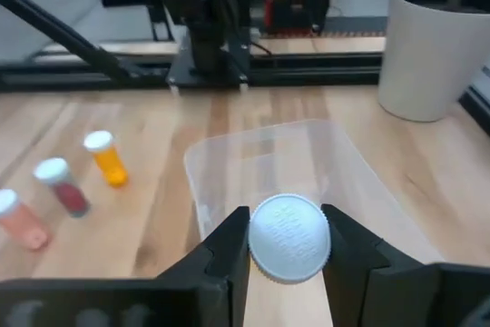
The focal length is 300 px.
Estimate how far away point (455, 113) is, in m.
0.41
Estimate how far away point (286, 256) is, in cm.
8.3
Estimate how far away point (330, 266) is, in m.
0.08
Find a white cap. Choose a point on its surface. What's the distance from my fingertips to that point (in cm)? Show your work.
Where the fingertips would meet: at (273, 215), depth ≈ 10.9 cm
White cap: at (97, 142), depth ≈ 28.9 cm
Ahead = object depth - fingertip depth = 28.9 - 10.9 = 18.0 cm
Right of the fingertips ≈ -15.6 cm
Down from the fingertips ≈ -4.1 cm
Distance = sqrt(ahead^2 + right^2 + down^2) = sqrt(18.0^2 + (-15.6)^2 + (-4.1)^2) = 24.2 cm
